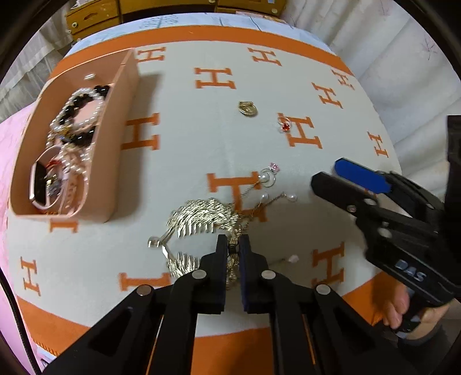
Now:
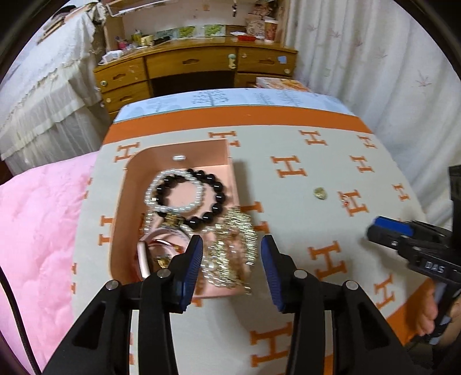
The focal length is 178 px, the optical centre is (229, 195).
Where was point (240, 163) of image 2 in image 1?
[154, 76]
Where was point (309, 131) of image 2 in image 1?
[262, 50]
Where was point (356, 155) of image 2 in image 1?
[322, 85]
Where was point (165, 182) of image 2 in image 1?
[74, 103]
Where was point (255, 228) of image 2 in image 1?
[142, 143]
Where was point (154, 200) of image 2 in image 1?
[58, 121]
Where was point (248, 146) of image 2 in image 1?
[173, 60]
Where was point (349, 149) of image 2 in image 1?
[315, 77]
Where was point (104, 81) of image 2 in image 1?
[75, 23]
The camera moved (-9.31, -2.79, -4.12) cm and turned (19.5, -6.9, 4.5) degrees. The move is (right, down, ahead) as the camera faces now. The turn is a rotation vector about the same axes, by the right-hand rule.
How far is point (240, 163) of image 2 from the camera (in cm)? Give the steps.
In image 1: (154, 76)
Lens distortion: too large to triangulate
Depth by eye ~ 25.7 cm
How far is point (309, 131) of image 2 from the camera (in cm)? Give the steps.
In image 1: (262, 50)
Lens distortion: too large to triangulate
Depth by eye ~ 31.7 cm
